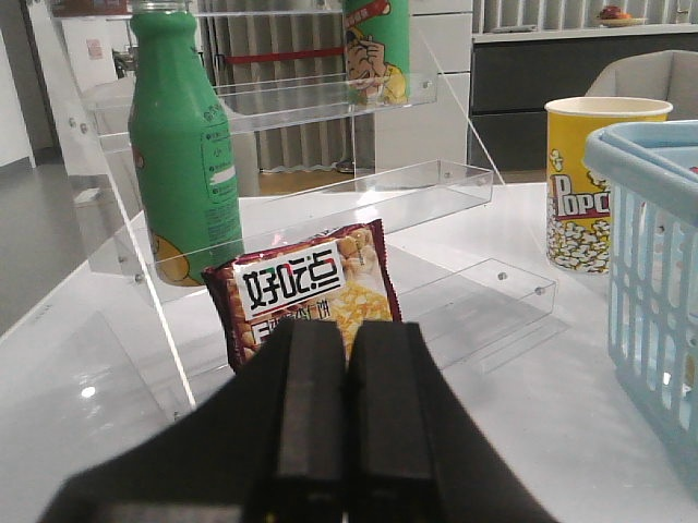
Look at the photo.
Q1. What distance is the spot at pixel <346, 48> from the camera at in metres? Just the number.
A1. 0.533

Q2. What's the camera's distance to the spot at pixel <640, 445> in metres? Just the number.
A2. 0.355

Q3. Please estimate how far the spot at pixel <632, 327> lies from the spot at pixel <238, 248>. I need it in metres. Just the number.
A3. 0.283

Q4. Tell me how far it is between the spot at pixel <346, 48> and the spot at pixel <233, 170>. I need it in metres. Just the number.
A4. 0.221

Q5. How far does the camera sit from the spot at pixel <238, 248> in metres? Just the number.
A5. 0.382

Q6. Camera distance of the spot at pixel <233, 170> in metres? Just the number.
A6. 0.383

Q7. depth from camera for the spot at pixel <632, 327>
I need it in metres. Just the number.
A7. 0.378

Q8. I want to know how far the spot at pixel <125, 418> is from the camera. I need it in metres. Just the number.
A8. 0.405

